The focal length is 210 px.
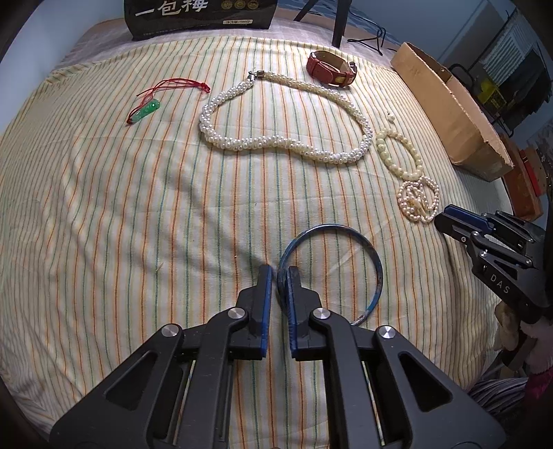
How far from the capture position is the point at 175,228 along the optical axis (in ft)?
0.38

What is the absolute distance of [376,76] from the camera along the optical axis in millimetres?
240

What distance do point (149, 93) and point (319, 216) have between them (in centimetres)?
18.5

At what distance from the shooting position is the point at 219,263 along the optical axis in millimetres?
116

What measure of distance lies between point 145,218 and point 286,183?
0.09m

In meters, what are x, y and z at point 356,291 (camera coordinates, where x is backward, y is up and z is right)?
(-0.125, -0.048, 0.051)

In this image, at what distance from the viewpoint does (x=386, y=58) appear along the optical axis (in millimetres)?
312

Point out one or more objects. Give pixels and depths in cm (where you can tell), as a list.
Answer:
- striped cloth (104, 207): 10.8 cm
- blue bangle (375, 263)

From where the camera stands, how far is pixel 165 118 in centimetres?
14.0

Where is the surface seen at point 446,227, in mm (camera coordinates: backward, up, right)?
(-152, -9, 158)

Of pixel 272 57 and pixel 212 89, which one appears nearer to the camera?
pixel 212 89

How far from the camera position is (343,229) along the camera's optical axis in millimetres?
137

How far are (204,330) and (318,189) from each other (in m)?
0.11

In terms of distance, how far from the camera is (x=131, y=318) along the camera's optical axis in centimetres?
9.2

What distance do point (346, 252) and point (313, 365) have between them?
2.99 inches

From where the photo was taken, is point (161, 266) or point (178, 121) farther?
point (178, 121)

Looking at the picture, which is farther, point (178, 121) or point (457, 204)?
point (457, 204)

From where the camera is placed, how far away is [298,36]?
9.81 inches
